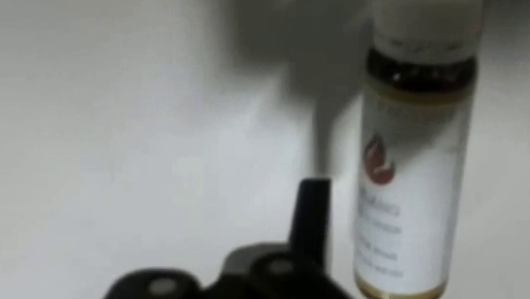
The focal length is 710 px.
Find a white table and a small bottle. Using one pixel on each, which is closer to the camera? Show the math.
White table: pixel (29, 174), depth ≈ 17.9 cm
Small bottle: pixel (411, 202), depth ≈ 15.8 cm
Comparison: 15.8 < 17.9
Answer: small bottle
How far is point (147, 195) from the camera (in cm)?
18.3
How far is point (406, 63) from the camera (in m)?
0.145
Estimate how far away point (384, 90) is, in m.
0.149
